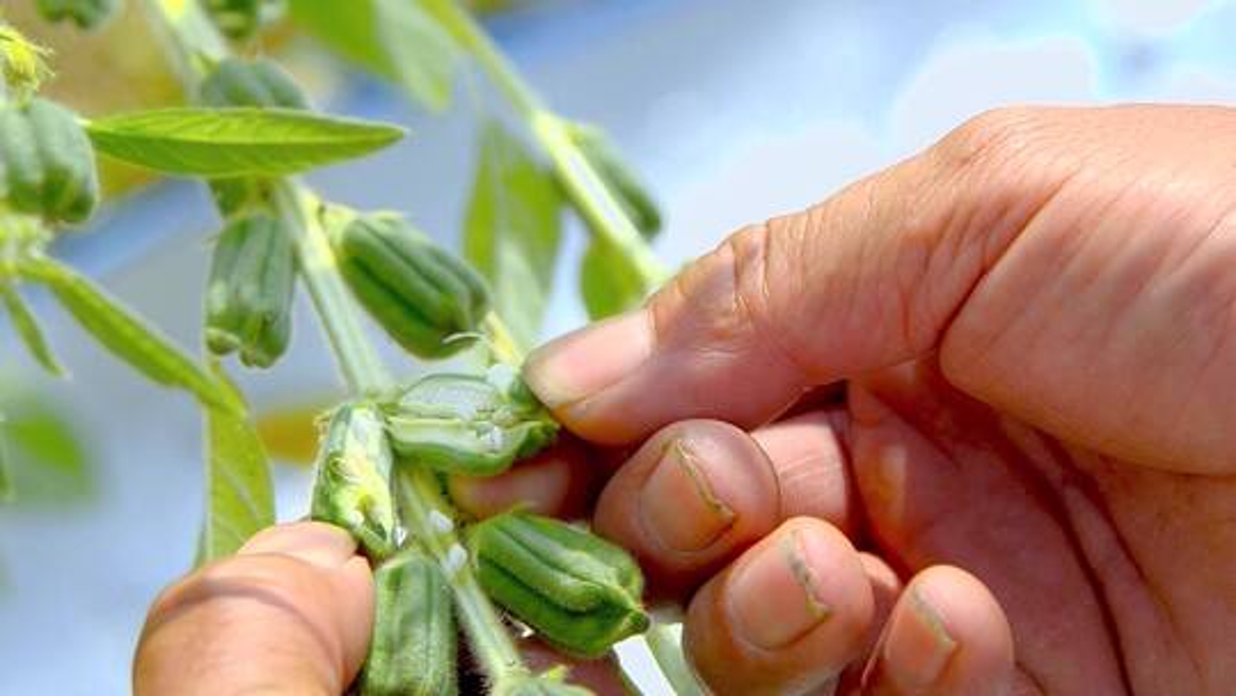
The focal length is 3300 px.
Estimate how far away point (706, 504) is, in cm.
45.5
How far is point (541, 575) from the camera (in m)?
0.412
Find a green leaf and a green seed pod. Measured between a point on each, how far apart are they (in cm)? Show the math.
Green leaf: pixel (236, 140), depth ~ 42.7 cm
Green seed pod: pixel (559, 580), depth ~ 41.2 cm
Gap across the image ~ 7.0 cm
Depth gap = 42.7 - 41.2 = 1.5 cm
Straight-line distance = sqrt(gap across the image**2 + depth gap**2) = sqrt(7.0**2 + 1.5**2) = 7.2 cm
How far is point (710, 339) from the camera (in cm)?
47.2
